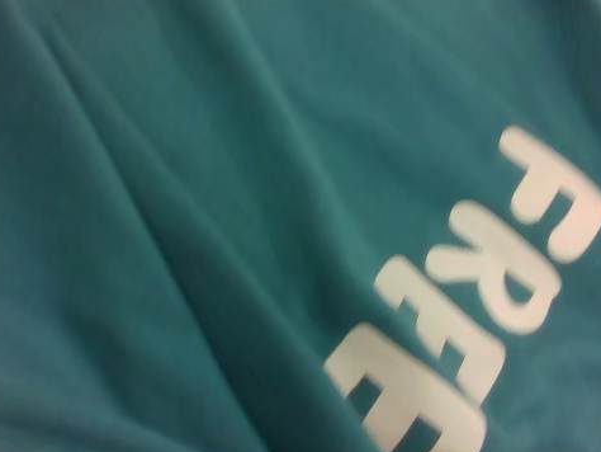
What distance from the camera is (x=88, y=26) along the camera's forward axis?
10.42 inches

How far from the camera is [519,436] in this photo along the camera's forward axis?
259mm

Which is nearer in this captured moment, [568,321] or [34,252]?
[34,252]

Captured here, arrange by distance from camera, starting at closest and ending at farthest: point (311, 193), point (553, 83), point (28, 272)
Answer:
point (28, 272)
point (311, 193)
point (553, 83)

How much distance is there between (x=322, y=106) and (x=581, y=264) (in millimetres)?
112

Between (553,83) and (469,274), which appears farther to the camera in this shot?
(553,83)

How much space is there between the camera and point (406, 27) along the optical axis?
1.041 feet

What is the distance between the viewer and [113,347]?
0.22 meters

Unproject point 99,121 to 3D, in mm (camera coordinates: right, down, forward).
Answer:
(-65, -34, 248)

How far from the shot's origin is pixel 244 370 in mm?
228

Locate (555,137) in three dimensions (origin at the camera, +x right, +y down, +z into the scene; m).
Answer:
(0.103, -0.035, 0.323)

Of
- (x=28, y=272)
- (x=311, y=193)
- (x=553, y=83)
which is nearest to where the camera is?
(x=28, y=272)

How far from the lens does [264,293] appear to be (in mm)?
234

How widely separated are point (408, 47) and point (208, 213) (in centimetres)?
11.7

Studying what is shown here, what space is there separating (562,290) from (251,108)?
0.13 meters

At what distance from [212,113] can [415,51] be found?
0.09 meters

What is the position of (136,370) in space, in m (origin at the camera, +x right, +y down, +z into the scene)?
(-0.048, 0.042, 0.221)

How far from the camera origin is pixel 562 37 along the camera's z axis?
346 mm

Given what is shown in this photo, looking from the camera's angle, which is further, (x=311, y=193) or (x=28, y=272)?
(x=311, y=193)

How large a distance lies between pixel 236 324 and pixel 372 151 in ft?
0.30

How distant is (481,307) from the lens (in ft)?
0.91

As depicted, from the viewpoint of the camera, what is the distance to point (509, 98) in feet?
1.05

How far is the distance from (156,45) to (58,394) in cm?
12.7
